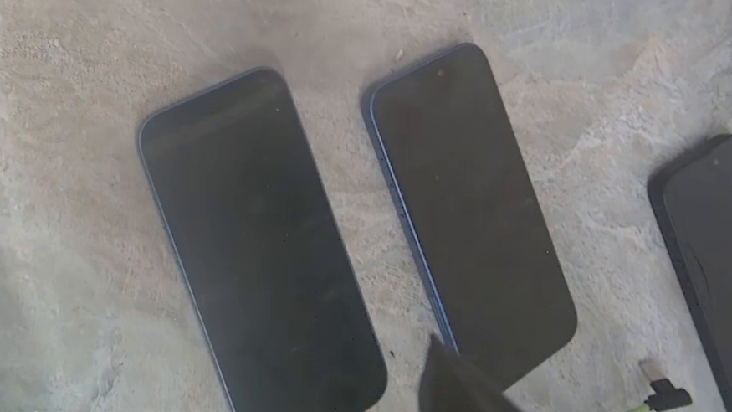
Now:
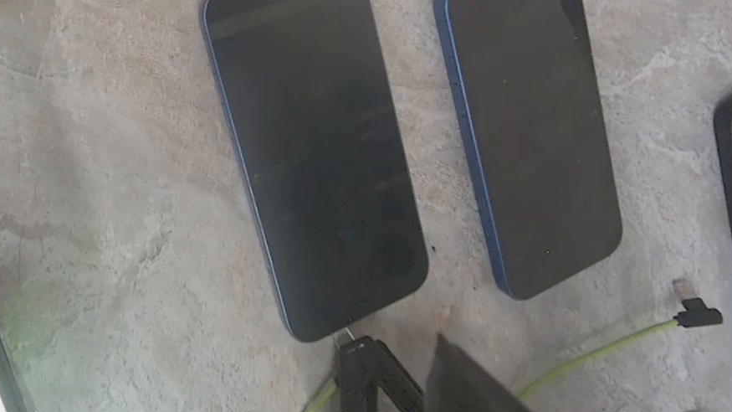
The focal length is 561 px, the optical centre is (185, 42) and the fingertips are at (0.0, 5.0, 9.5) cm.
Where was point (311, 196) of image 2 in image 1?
[259, 313]
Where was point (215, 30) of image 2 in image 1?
[148, 155]
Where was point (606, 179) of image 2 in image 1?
[551, 265]
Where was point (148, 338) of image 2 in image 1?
out of view
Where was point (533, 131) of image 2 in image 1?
[471, 223]
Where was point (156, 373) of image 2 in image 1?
out of view
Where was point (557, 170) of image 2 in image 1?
[502, 260]
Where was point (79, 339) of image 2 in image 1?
out of view
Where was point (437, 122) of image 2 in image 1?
[380, 223]
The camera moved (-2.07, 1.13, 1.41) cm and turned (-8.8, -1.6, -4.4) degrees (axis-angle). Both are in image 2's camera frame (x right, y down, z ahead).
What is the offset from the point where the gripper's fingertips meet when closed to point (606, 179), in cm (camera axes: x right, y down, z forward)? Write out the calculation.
In image 1: (551, 265)
Lens distortion: small
Without the rotation = (551, 265) rotated by (8.8, 1.6, 4.4) degrees = (540, 200)
Parallax in x = 540 − 606 = -66 px
Pixels from centre = 540 − 185 = 355 px
Depth = (focal length × move right − pixels from centre × move ahead) / parallax = (561 × (-2.07) − 355 × 1.41) / (-66) = (-1161.27 − 500.55) / (-66) = -1661.82 / (-66) = 25.2 cm
Right of the camera ≈ 19.0 cm
Down from the camera ≈ 5.7 cm
Offset = (right, down, depth) − fingertips = (19.0, 5.7, 25.2) − (0.0, 5.0, 9.5) = (19.0, 0.7, 15.7) cm
Between the fingers? no
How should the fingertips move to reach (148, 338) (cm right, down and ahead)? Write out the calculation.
In image 1: out of view, so can't triangulate
Depth ≈ 22.0 cm
Right of the camera ≈ -1.4 cm
Down from the camera ≈ 10.8 cm
Offset = (right, down, depth) − fingertips = (-1.4, 10.8, 22.0) − (0.0, 5.0, 9.5) = (-1.4, 5.8, 12.5) cm
Between the fingers? no
